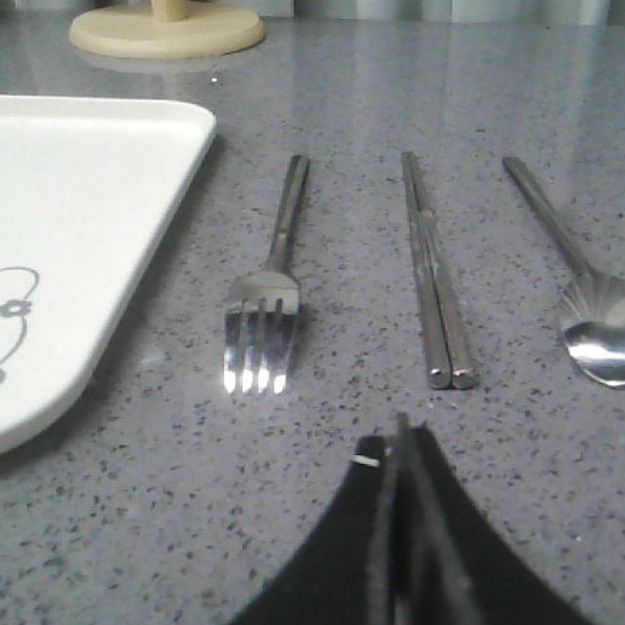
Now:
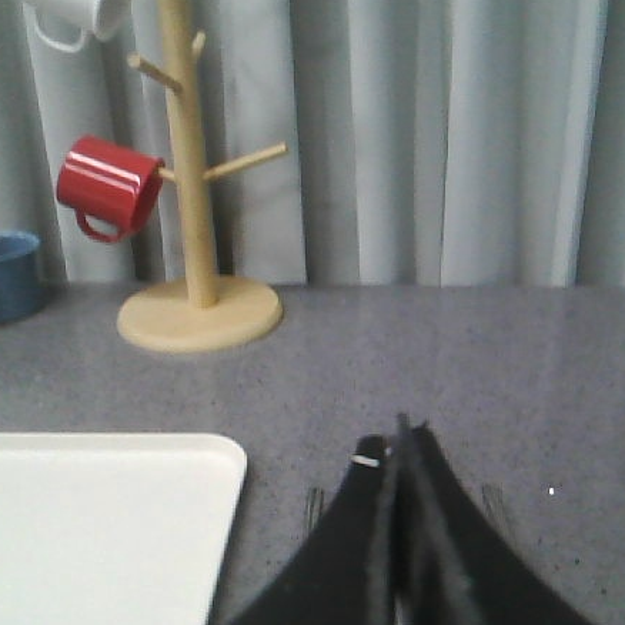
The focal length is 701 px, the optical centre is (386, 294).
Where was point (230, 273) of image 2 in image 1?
[203, 0]
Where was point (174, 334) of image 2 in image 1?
[135, 38]
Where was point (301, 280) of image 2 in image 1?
[288, 14]
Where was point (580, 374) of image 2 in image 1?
[616, 85]
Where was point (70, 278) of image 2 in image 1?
[18, 4]
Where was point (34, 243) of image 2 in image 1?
out of view
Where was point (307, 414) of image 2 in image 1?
[292, 105]
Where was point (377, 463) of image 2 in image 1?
on the gripper
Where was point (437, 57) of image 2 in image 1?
out of view
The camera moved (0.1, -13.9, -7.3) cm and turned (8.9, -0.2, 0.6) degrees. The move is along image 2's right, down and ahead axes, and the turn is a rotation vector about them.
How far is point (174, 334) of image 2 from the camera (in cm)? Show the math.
Match in image 1: (135, 38)
Lens distortion: small
With the camera's turn undone = (135, 38) rotated by (-8.9, 0.2, -0.6) degrees = (146, 158)
Shift in y = 158 - 334 = -176 px
Pixels from centre = 158 - 294 = -136 px
Depth = (focal length · move down - pixels from centre · move ahead) / shift = (701 · (-13.9) - (-136) · (-7.3)) / (-176) = (-9743.9 - 992.8) / (-176) = -10736.7 / (-176) = 61.0 cm
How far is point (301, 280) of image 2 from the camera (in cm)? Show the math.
Match in image 1: (288, 14)
Lens distortion: small
With the camera's turn undone = (288, 14) rotated by (-8.9, 0.2, -0.6) degrees = (293, 135)
Shift in y = 135 - 280 = -145 px
Pixels from centre = 135 - 294 = -159 px
Depth = (focal length · move down - pixels from centre · move ahead) / shift = (701 · (-13.9) - (-159) · (-7.3)) / (-145) = (-9743.9 - 1160.7) / (-145) = -10904.6 / (-145) = 75.2 cm
